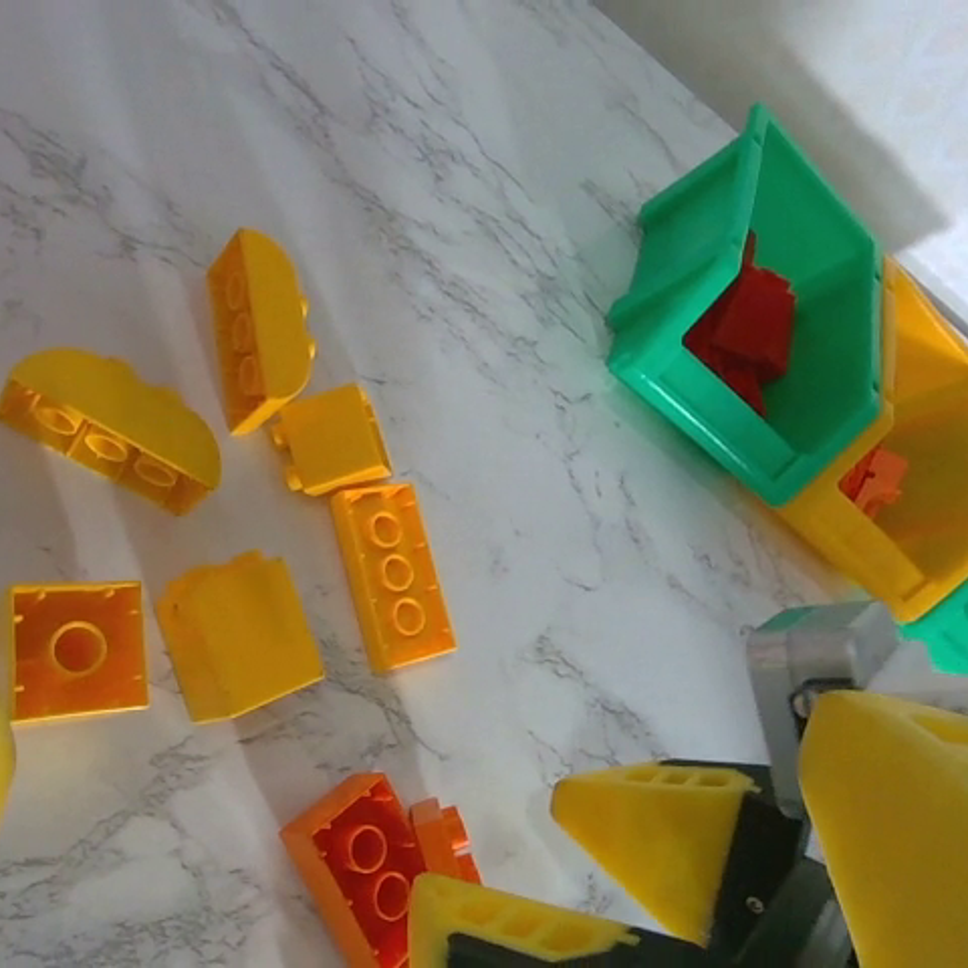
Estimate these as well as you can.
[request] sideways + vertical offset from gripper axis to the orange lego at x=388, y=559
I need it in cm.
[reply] You'd move 0.7 cm to the left and 9.0 cm down.
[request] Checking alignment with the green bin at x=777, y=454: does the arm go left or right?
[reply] The answer is right.
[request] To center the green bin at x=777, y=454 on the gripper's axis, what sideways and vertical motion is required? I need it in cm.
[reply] The sideways and vertical offset from the gripper's axis to the green bin at x=777, y=454 is 18.5 cm to the right and 11.0 cm down.
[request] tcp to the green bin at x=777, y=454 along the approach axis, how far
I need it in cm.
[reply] That'd be 28.4 cm.
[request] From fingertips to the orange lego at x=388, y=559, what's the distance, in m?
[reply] 0.186 m from the fingertips.
